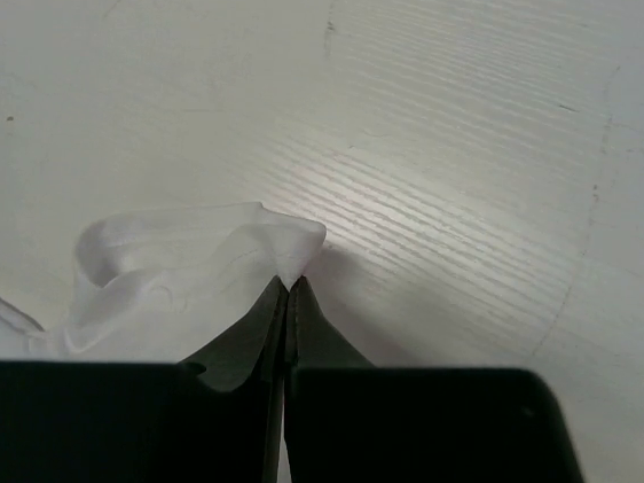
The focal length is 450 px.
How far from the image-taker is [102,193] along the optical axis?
214mm

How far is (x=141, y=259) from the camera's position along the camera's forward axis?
0.661 feet

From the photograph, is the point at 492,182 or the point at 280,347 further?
the point at 492,182

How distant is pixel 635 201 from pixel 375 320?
0.11m

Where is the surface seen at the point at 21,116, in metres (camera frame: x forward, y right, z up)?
(0.229, -0.158, 0.066)

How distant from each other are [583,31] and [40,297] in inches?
10.59

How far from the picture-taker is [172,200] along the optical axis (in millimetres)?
206

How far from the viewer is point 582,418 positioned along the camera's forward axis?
0.16 metres

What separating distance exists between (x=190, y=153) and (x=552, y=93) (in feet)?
0.51

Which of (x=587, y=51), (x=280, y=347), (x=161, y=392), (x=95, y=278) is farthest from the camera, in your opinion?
(x=95, y=278)

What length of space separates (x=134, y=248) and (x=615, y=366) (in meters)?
0.20

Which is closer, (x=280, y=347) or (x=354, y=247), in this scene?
(x=280, y=347)

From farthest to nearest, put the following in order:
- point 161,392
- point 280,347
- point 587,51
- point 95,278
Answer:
point 95,278 > point 587,51 > point 280,347 > point 161,392

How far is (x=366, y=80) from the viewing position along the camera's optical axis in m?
0.19

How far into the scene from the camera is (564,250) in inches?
6.74

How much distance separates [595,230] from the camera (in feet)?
0.56

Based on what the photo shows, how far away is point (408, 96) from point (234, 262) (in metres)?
0.10

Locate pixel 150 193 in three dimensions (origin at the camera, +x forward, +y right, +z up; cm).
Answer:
(20.9, -8.1, 2.3)

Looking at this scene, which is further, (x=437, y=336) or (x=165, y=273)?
(x=165, y=273)

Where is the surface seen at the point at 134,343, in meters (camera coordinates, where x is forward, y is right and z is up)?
(0.197, -0.083, -0.045)

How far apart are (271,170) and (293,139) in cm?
1.7

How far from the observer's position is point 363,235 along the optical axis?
187 millimetres

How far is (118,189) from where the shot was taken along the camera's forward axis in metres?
0.21
